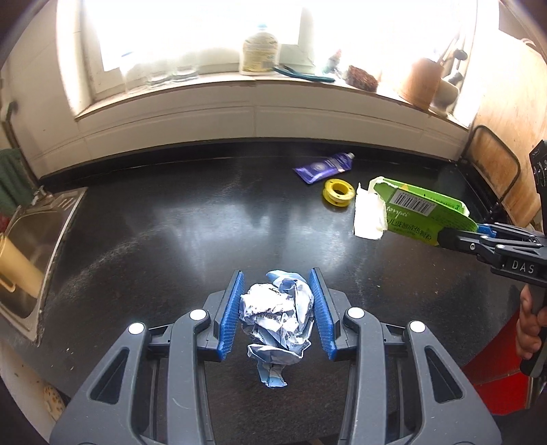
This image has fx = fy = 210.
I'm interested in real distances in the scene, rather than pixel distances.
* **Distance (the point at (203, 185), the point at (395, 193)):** 34 cm.
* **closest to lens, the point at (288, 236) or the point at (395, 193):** The point at (395, 193).
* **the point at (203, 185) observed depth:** 39 cm.
